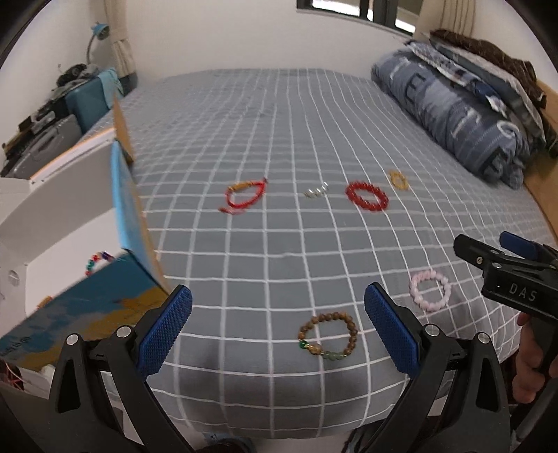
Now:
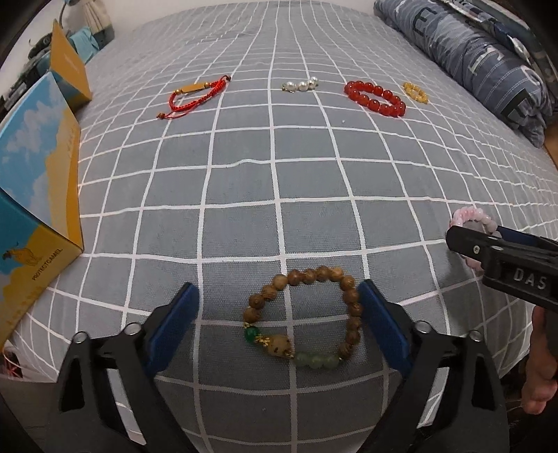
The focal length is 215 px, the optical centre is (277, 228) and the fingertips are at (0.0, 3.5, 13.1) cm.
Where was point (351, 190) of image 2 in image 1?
[347, 271]
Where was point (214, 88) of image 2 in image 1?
[258, 190]
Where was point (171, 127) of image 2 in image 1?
[233, 221]
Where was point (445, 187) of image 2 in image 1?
[409, 261]
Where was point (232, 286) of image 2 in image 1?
[288, 323]
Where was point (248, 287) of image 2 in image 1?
[297, 323]
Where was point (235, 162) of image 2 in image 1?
[281, 253]
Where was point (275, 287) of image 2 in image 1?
[313, 322]
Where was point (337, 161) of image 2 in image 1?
[340, 253]
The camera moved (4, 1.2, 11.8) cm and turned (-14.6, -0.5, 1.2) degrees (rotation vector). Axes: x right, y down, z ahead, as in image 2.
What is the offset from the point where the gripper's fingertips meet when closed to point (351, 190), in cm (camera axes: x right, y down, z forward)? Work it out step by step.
In image 1: (347, 271)
Lens distortion: too large to triangulate
Estimated depth ~ 14.1 cm
Right of the camera ~ 5.1 cm
Down from the camera ~ -2.7 cm
From the fingertips = (right, down, depth) - fingertips = (5.1, -2.7, 14.1) - (0.0, 3.5, 13.1) = (5.1, -6.2, 1.0) cm
Would closing now pinch that exact spot? no
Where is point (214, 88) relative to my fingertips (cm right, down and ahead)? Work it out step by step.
In image 1: (258, 190)
Lens distortion: too large to triangulate
Estimated depth ~ 18.9 cm
Right of the camera ~ -6.8 cm
Down from the camera ~ -15.2 cm
From the fingertips = (right, down, depth) - fingertips = (-6.8, -15.2, 18.9) - (0.0, 3.5, 13.1) = (-6.8, -18.7, 5.8) cm
Would closing now pinch that exact spot? no
